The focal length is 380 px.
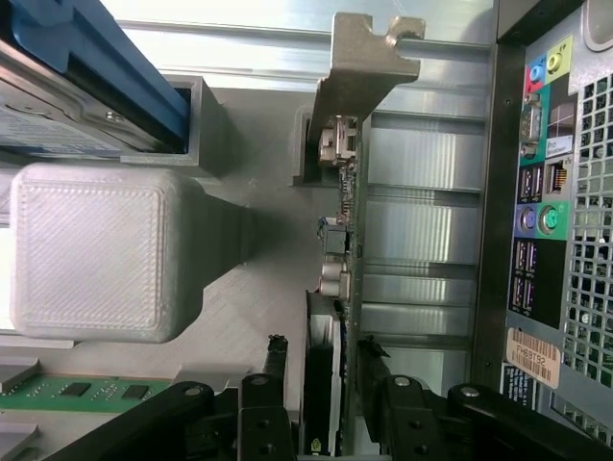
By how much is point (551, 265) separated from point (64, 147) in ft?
0.707

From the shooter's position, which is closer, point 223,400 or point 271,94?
point 223,400

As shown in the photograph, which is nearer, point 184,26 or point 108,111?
point 108,111

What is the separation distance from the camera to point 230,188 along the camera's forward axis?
19.9 centimetres

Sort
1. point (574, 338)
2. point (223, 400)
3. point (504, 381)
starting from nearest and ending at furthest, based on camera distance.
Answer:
1. point (223, 400)
2. point (574, 338)
3. point (504, 381)

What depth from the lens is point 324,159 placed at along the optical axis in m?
0.144

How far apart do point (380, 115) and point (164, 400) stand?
0.564ft

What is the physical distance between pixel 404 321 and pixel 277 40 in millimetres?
168

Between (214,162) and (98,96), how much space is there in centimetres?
8.6

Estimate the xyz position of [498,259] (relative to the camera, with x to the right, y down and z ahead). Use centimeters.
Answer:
(9.7, 1.5, 19.1)

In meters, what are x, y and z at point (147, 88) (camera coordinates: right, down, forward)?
(-0.052, -0.046, 0.122)

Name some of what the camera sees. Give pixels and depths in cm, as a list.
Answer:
- tray [239,317]: 20.1 cm
- memory stick [82,393]: 18.2 cm
- gpu [342,241]: 12.8 cm

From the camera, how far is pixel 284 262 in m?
0.201

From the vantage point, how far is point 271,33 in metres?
0.204

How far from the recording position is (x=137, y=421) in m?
0.083

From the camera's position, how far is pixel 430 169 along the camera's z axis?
0.678ft

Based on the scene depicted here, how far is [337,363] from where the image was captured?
124 mm

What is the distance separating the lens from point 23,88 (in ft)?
0.291
